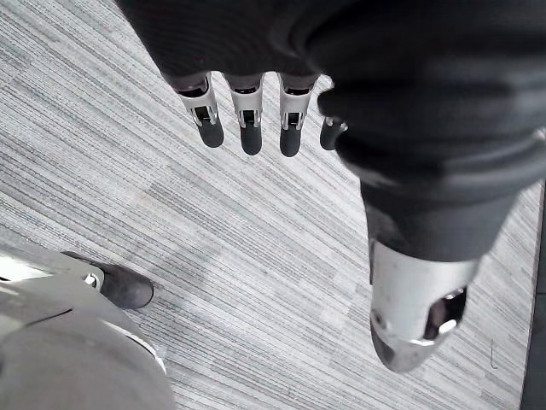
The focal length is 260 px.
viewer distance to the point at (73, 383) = 129 mm.
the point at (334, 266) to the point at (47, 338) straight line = 639 mm.
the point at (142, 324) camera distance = 522 mm.
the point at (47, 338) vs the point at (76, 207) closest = The point at (47, 338).
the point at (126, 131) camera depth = 544 mm.
